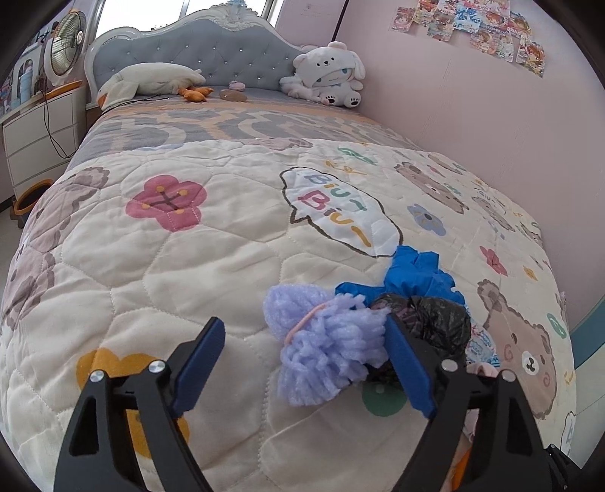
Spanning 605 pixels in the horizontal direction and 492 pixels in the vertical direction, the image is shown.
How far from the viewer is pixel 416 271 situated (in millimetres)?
201

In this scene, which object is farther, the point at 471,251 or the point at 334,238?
the point at 471,251

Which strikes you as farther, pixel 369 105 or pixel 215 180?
pixel 369 105

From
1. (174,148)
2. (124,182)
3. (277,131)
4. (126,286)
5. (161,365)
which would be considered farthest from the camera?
(277,131)

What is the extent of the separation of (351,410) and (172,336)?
11.3 centimetres

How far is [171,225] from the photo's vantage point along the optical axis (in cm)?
17.5

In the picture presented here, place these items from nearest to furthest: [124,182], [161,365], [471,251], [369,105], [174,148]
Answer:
[161,365] < [124,182] < [174,148] < [471,251] < [369,105]

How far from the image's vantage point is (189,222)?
7.32 inches

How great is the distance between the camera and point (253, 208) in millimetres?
229

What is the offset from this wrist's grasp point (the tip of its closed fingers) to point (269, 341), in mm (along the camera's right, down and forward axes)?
(-20, 17, 5)

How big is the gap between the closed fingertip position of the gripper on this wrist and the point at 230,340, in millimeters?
45

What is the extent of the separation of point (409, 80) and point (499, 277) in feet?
5.613

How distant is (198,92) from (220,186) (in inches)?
38.72

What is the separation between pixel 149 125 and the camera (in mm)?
438

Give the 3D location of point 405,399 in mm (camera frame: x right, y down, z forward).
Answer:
(70, 96, 126)

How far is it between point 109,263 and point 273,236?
0.469ft

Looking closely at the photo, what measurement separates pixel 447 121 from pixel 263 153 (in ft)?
5.035

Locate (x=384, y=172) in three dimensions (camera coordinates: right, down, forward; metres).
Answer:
(0.183, -0.189, 0.472)

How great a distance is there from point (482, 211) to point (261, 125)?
75.9 cm

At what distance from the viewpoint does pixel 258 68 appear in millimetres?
1325

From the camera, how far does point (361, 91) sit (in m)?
1.575

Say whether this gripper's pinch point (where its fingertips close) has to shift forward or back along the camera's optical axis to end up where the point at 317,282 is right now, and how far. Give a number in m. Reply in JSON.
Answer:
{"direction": "forward", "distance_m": 0.054}

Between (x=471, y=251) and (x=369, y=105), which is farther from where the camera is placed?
(x=369, y=105)

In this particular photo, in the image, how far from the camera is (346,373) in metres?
0.097

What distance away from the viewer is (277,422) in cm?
10.0

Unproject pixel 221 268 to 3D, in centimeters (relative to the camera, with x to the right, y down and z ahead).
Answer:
(-5.9, 0.8, 16.4)

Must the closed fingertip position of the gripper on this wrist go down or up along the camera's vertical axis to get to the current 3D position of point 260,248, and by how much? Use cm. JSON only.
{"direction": "up", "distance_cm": 4.3}
